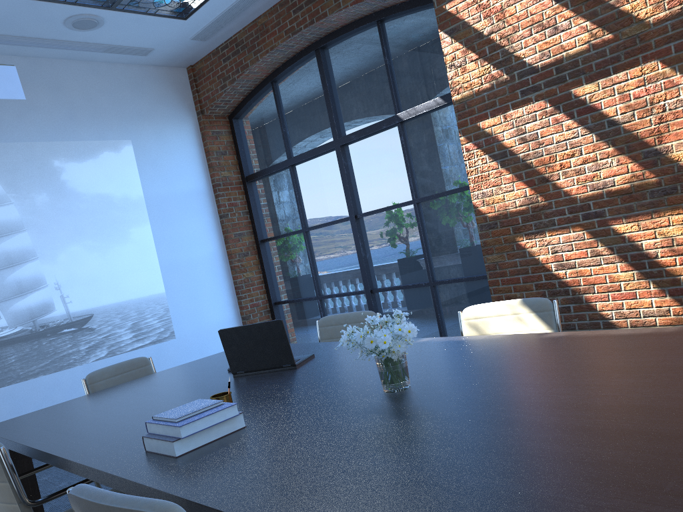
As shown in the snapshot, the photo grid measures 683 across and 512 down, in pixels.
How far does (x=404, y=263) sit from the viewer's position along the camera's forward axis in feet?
20.1

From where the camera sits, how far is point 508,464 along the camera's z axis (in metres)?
1.38

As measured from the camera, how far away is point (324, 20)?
574 cm

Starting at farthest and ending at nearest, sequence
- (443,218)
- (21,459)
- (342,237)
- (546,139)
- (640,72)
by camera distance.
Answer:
1. (342,237)
2. (443,218)
3. (546,139)
4. (640,72)
5. (21,459)

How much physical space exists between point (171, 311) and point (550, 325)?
16.3 ft

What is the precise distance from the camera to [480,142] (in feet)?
15.5

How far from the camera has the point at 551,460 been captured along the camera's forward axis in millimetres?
1352

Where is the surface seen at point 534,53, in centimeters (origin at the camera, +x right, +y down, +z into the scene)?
(139, -164, 427)

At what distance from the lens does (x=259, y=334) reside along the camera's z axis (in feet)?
10.3

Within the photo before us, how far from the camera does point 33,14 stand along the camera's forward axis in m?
5.29

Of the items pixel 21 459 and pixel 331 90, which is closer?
pixel 21 459

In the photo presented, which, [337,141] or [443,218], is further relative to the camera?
[337,141]

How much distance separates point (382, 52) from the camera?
577cm

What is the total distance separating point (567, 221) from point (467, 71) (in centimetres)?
143

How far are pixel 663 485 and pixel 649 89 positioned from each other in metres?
3.39

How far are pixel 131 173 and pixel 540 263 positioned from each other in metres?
4.66

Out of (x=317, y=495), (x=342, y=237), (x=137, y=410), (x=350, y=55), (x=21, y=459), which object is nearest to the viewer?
(x=317, y=495)

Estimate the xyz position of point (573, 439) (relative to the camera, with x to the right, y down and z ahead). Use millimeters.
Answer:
(566, 391, 1444)

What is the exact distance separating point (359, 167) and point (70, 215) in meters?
3.11

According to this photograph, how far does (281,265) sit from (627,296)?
4442 millimetres

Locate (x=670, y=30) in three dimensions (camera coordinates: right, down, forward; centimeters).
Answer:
(203, -154, 365)

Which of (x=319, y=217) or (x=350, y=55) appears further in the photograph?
(x=319, y=217)

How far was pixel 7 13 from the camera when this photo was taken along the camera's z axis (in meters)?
5.18
